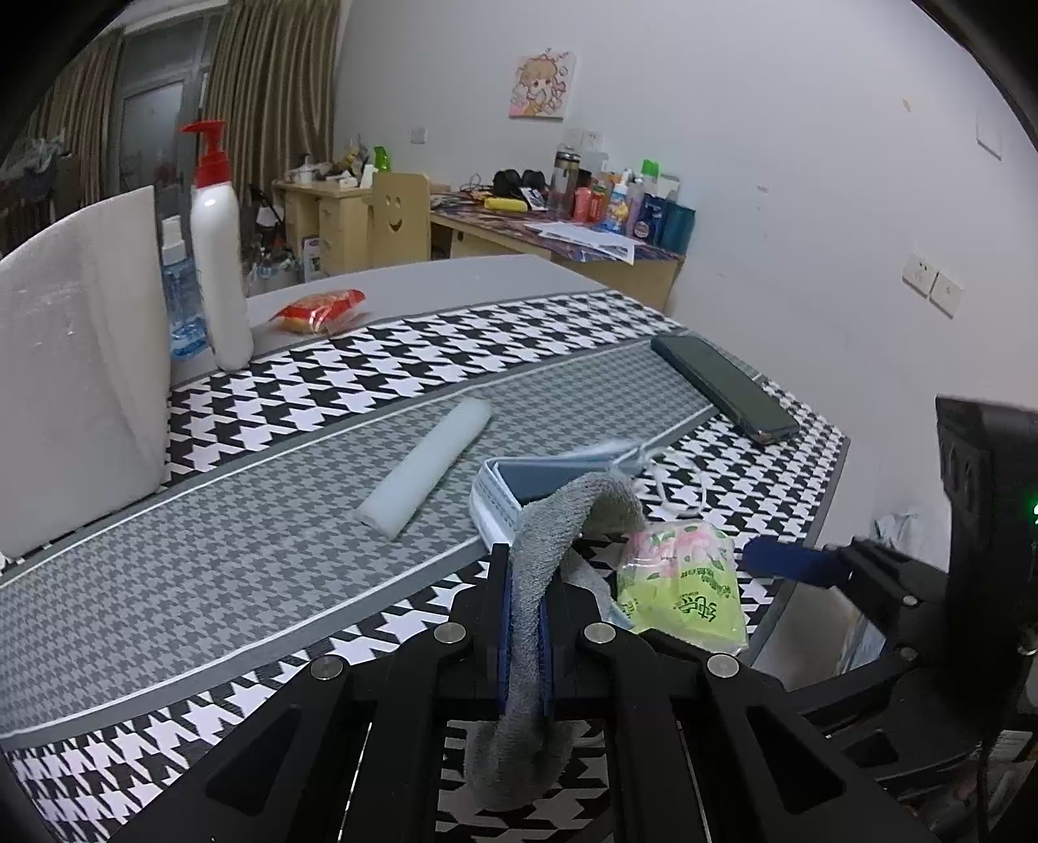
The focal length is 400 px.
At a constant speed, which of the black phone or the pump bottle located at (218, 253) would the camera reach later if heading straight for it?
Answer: the black phone
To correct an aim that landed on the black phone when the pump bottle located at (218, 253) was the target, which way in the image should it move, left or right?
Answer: left
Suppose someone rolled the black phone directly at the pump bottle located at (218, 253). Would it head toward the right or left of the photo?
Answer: left
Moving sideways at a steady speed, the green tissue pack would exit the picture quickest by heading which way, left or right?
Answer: right
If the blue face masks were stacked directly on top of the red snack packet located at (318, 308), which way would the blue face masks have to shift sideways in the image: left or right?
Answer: left
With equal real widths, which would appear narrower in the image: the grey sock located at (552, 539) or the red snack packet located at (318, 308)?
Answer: the red snack packet
